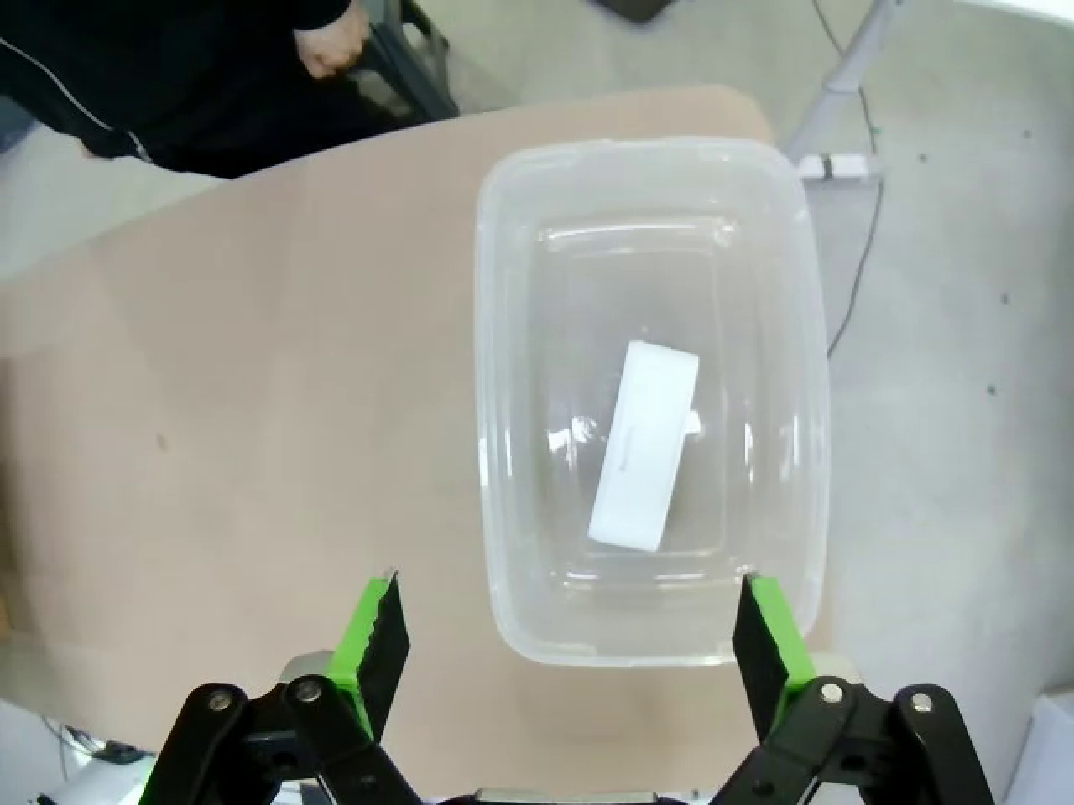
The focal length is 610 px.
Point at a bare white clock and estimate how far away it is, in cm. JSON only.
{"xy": [646, 443], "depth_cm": 38.6}
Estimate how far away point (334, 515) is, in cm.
49.2
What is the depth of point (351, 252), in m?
0.486
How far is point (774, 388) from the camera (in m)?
0.433
